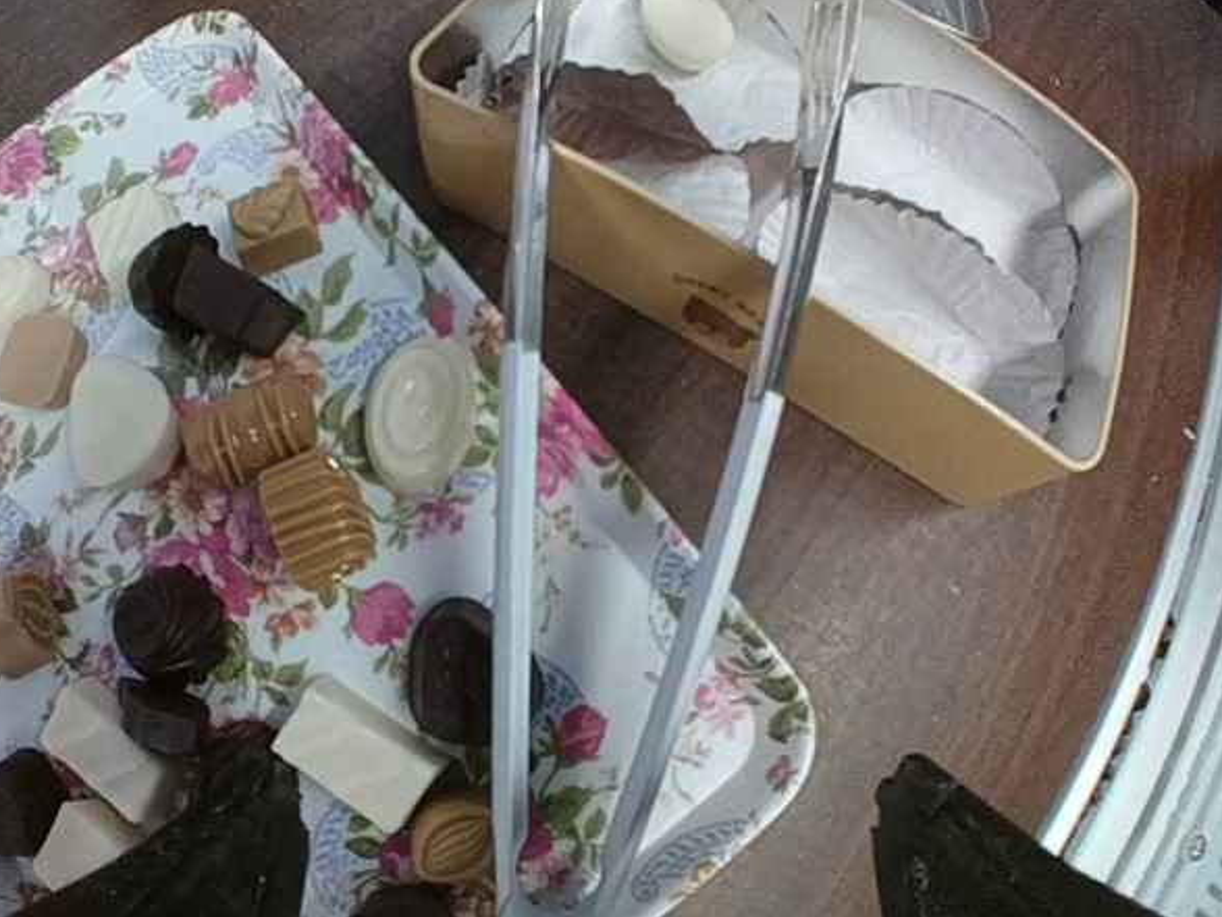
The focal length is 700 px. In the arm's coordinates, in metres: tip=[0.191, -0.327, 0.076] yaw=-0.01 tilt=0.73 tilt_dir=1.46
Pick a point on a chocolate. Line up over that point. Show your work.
Chocolate: pixel (452, 639)
Going straight down, the gripper lands at: (567, 749)
Error right in the picture: about -0.026 m
Error up in the picture: about 0.026 m
Picture right, in the arm's axes = (cos(yaw), sin(yaw)) = (cos(-0.01), sin(-0.01)) = (1.000, -0.010)
Picture up, in the arm's axes = (-sin(yaw), cos(yaw)) = (0.010, 1.000)
Move = error right * picture right + error up * picture up = -0.026 * (1.000, -0.010) + 0.026 * (0.010, 1.000) = (-0.026, 0.026) m
Target = tip + move = (0.191, -0.327) + (-0.026, 0.026) = (0.165, -0.301) m
Length of the move = sqrt((-0.026)^2 + 0.026^2) = 0.037 m
Lined up before the move (within 0.02 m)? 0.037 >= 0.02, so no
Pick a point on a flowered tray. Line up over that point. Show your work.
Flowered tray: pixel (198, 111)
Going straight down, the gripper lands at: (567, 749)
Error right in the picture: about -0.125 m
Error up in the picture: about 0.183 m
Picture right, in the arm's axes = (cos(yaw), sin(yaw)) = (cos(-0.01), sin(-0.01)) = (1.000, -0.010)
Picture up, in the arm's axes = (-sin(yaw), cos(yaw)) = (0.010, 1.000)
Move = error right * picture right + error up * picture up = -0.125 * (1.000, -0.010) + 0.183 * (0.010, 1.000) = (-0.123, 0.184) m
Target = tip + move = (0.191, -0.327) + (-0.123, 0.184) = (0.068, -0.143) m
Length of the move = sqrt((-0.123)^2 + 0.184^2) = 0.221 m
Lined up before the move (within 0.02 m)? 0.221 >= 0.02, so no
